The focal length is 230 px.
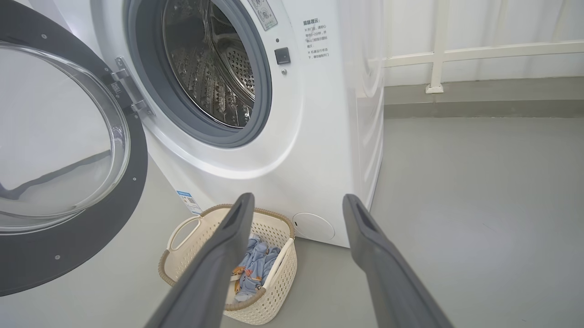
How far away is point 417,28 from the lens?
3.352 feet

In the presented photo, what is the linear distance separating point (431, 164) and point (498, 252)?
0.362m

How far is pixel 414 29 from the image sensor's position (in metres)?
1.030

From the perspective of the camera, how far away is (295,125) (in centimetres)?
40.7

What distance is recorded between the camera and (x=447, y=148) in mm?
827

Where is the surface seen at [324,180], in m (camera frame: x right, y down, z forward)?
(0.065, -0.002, 0.447)

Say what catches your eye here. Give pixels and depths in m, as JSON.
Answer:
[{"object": "basket", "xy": [273, 282], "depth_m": 0.422}, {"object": "white railing", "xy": [438, 50], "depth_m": 0.983}]

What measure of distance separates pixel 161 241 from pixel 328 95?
76.7 centimetres

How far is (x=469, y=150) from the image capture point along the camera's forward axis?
0.792 metres

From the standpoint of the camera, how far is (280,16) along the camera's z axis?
311mm

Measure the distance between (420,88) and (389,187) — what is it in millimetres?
711

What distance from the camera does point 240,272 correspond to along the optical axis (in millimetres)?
547

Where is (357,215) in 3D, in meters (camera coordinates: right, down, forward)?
(0.027, 0.014, 0.091)

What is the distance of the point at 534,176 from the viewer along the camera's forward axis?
628 mm

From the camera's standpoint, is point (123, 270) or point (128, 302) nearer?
point (128, 302)

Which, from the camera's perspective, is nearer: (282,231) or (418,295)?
(418,295)

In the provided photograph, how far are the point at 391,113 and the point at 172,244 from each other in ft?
3.534

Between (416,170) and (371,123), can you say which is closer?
(371,123)
